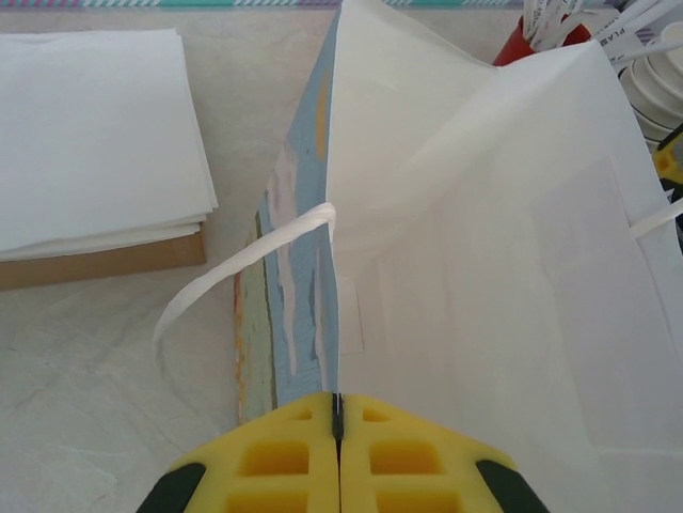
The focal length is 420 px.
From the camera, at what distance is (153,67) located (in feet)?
1.221

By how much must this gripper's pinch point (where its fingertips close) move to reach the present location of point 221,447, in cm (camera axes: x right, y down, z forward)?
(-1.9, -0.5, -2.6)

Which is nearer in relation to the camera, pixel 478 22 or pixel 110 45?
pixel 110 45

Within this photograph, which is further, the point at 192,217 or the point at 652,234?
the point at 192,217

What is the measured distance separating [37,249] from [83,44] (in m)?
0.196

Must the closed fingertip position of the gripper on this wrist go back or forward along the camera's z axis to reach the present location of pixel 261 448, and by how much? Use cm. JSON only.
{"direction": "back", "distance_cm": 2.4}

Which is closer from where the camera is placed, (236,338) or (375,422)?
(375,422)

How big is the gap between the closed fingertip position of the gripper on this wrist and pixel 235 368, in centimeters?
26.2

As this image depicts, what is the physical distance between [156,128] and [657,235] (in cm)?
34.7

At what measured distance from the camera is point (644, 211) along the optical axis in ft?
0.501

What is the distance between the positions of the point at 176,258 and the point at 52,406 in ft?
0.459

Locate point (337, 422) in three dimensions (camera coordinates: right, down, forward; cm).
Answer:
(0.0, 2.9, 7.5)

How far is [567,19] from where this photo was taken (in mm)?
389

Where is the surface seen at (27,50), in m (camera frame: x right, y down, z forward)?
(-0.261, -0.175, 0.351)

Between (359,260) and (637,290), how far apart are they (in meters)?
0.200

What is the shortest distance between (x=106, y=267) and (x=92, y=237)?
3.8 centimetres

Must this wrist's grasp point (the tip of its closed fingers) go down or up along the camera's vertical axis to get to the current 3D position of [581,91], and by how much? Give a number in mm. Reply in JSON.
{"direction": "up", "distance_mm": 109}

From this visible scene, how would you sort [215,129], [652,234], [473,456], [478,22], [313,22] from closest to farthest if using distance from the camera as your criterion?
1. [473,456]
2. [652,234]
3. [215,129]
4. [313,22]
5. [478,22]

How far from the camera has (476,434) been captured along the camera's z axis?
217mm

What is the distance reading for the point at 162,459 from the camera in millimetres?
306

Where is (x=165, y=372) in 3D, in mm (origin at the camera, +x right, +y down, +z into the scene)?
(-134, 91, 330)

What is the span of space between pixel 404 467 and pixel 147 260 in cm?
31.6

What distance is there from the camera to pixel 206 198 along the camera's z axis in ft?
1.080

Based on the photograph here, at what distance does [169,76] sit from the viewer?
37.3cm

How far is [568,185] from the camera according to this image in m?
0.197

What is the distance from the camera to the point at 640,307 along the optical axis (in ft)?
0.499

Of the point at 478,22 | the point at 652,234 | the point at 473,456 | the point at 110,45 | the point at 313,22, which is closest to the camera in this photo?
the point at 473,456
